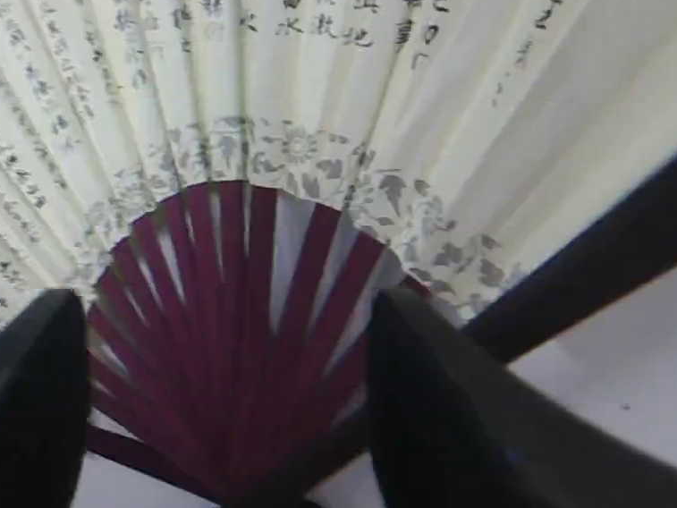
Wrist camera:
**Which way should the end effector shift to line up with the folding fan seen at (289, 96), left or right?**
right

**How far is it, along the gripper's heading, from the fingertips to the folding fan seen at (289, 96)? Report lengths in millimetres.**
123 mm

